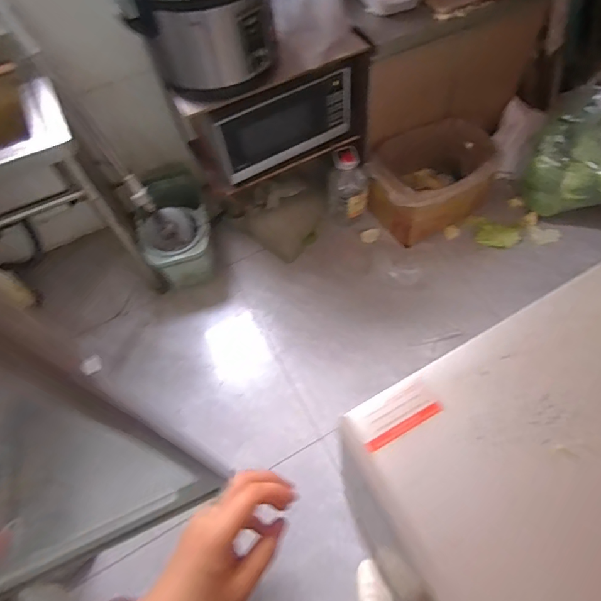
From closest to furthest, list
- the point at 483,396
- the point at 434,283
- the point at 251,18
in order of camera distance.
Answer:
the point at 483,396
the point at 251,18
the point at 434,283

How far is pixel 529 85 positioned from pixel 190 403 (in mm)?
2041

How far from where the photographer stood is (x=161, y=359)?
1.759 metres

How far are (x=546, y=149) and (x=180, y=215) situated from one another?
1527mm

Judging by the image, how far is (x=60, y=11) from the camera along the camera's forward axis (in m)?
1.363

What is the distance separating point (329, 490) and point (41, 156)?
4.164ft

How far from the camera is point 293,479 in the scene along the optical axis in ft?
4.678

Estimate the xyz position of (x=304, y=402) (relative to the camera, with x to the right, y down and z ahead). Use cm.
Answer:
(2.0, 35.7, 155.4)

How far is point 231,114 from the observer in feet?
4.278

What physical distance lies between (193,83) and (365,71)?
1.898 feet

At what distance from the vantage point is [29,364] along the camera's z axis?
5.404ft

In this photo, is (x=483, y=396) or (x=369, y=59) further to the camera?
(x=369, y=59)

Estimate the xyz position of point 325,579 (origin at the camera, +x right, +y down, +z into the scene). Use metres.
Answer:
(0.079, 0.808, 1.302)

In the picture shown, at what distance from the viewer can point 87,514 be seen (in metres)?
1.387

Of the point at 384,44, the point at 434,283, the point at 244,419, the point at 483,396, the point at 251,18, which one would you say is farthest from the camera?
the point at 434,283

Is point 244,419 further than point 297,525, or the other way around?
point 244,419

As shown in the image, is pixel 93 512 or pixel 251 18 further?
pixel 93 512

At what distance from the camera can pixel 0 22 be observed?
131.6cm

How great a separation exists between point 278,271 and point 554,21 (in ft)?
5.237

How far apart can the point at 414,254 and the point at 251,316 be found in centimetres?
73.4

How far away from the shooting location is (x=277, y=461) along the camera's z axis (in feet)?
4.820

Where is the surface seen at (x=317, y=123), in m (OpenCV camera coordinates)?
(0.065, -0.634, 1.506)

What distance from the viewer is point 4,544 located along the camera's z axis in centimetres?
118.5
